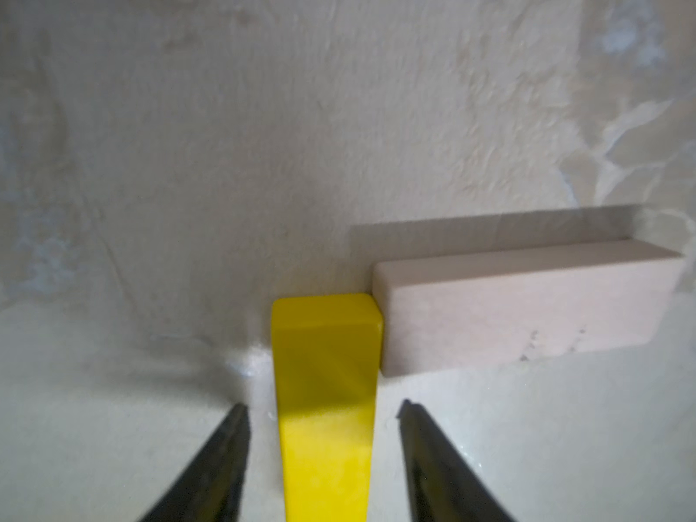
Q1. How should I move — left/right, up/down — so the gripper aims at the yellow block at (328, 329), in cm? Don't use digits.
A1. Zero centimetres to the left and four centimetres up.

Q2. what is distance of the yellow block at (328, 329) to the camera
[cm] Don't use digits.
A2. Eight centimetres.

